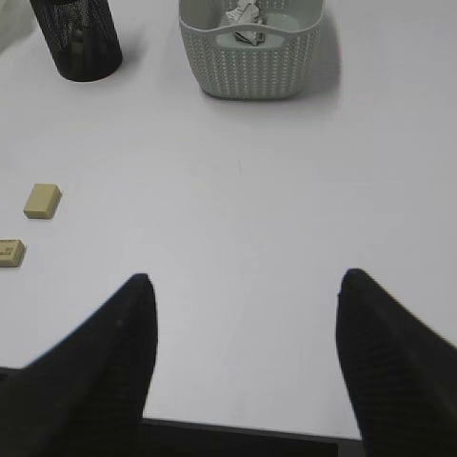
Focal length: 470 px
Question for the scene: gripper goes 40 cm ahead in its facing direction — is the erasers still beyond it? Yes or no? no
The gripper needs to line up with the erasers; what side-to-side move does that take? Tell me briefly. Roughly 19.9 cm left for the erasers.
